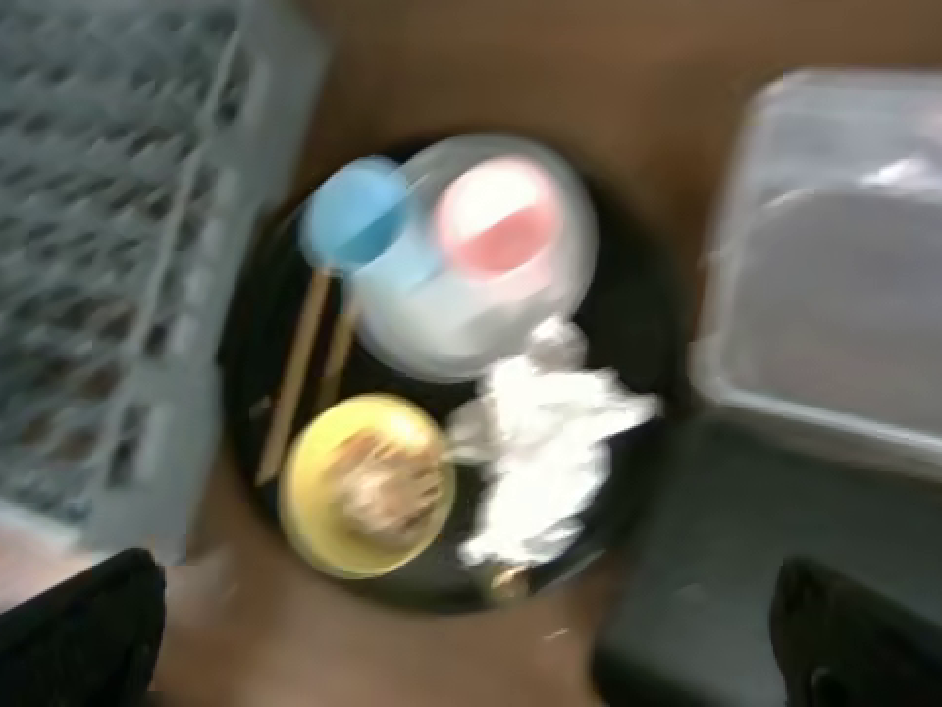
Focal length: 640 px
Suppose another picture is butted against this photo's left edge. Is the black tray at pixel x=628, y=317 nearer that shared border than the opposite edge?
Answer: no
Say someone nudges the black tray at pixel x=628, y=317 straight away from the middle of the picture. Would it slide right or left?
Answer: right
